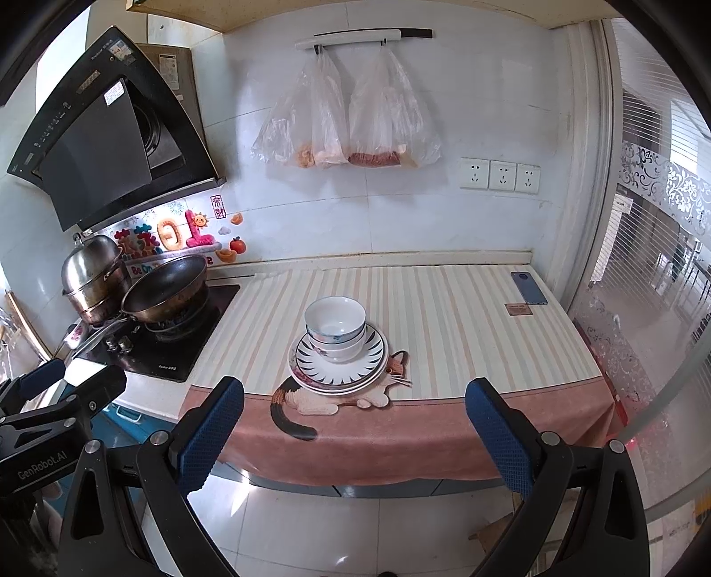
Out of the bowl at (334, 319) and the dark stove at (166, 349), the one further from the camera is the dark stove.
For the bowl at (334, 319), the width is 10.7 cm.
